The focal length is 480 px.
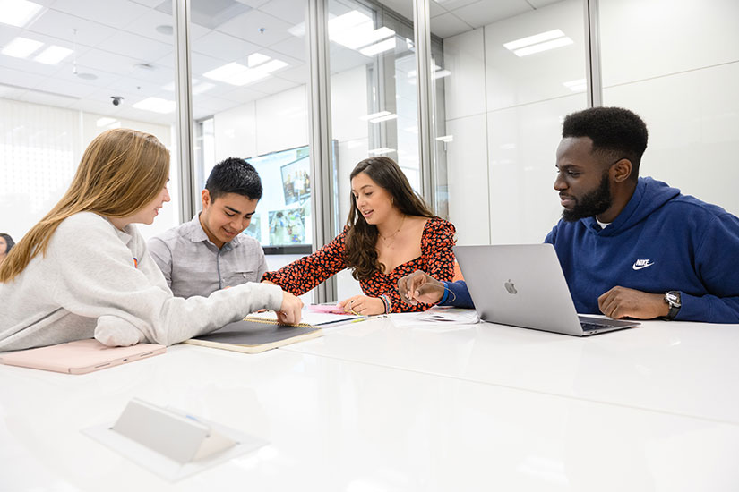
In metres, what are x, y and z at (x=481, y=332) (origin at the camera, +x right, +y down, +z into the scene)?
(0.29, 0.23, 1.25)

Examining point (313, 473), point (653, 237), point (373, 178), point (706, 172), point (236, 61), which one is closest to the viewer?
point (313, 473)

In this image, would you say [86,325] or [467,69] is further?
[467,69]

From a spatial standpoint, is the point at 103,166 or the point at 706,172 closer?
the point at 103,166

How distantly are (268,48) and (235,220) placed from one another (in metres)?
1.93

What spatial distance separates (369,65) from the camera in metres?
3.65

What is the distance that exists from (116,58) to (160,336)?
2.43m

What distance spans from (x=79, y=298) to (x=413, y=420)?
80cm

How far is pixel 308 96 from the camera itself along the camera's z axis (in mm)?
3527

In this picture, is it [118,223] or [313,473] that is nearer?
[313,473]

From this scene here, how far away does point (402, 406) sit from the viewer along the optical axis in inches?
25.7

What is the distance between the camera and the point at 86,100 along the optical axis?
276 centimetres

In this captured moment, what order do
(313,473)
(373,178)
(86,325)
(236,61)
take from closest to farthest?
(313,473), (86,325), (373,178), (236,61)

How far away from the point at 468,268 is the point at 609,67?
8.02ft

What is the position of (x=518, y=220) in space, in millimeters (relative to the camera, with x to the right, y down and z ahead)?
(1063, -183, 3406)

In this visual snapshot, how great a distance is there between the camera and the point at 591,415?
61 cm

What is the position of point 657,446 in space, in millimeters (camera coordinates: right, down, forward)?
(307, 215, 508)

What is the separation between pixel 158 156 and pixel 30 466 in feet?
2.95

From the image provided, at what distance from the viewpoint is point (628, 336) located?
44.2 inches

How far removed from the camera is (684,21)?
9.29 ft

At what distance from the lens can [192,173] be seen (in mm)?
2877

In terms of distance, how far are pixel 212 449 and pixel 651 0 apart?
355 centimetres

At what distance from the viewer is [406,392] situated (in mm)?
720
